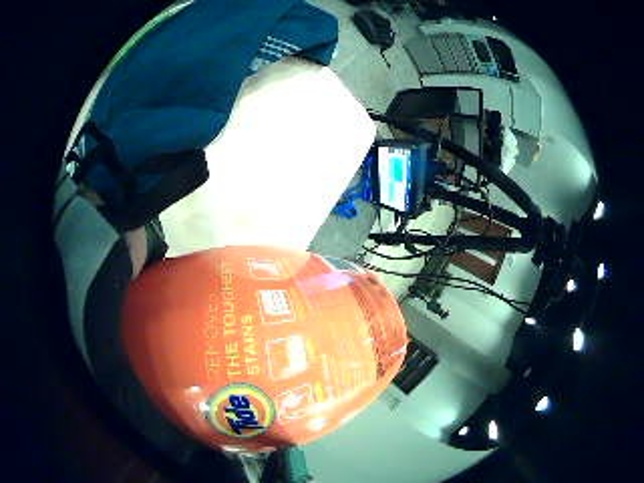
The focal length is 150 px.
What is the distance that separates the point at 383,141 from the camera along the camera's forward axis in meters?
0.224

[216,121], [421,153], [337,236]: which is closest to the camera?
[216,121]

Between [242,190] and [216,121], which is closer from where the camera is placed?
[216,121]

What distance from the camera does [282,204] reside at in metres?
0.194

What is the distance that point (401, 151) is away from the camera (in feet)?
0.665

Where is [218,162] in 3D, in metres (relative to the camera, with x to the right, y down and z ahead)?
(-0.117, -0.077, 0.132)

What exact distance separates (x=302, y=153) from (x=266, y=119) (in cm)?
6.2

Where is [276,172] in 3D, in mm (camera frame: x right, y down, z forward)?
(-61, -74, 173)

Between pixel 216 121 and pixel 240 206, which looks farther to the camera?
pixel 240 206

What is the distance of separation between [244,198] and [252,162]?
4.3 cm

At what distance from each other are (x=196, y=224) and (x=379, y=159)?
29.0cm

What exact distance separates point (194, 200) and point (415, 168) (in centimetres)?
30.0

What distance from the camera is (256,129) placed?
0.464 feet

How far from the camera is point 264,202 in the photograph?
18.0cm

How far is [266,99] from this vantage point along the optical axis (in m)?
0.131

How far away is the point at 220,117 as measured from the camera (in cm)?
10.2

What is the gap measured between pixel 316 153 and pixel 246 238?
146mm

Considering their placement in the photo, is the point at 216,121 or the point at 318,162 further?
the point at 318,162

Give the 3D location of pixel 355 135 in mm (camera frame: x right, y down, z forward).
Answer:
(43, -148, 205)

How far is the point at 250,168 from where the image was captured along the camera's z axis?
0.509 ft

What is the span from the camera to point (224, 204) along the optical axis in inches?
6.01

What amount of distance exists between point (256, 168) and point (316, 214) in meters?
0.108

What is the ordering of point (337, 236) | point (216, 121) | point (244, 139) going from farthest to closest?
point (337, 236), point (244, 139), point (216, 121)
